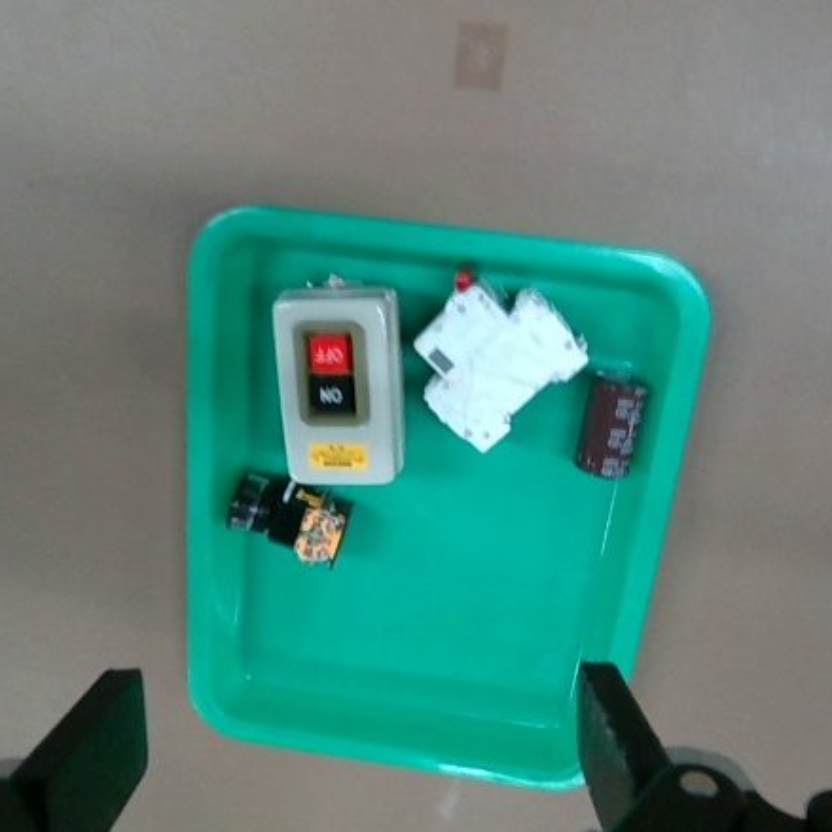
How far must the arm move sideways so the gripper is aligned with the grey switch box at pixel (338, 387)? 2.6 cm left.
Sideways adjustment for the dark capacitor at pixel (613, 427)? 11.3 cm right.
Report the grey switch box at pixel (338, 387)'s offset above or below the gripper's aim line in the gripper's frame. 5.2 cm up.
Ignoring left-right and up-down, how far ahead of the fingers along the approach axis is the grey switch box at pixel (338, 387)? 20.0 cm.
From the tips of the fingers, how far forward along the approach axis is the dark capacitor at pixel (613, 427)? 21.6 cm.
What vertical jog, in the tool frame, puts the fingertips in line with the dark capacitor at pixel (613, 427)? 3.1 cm up.
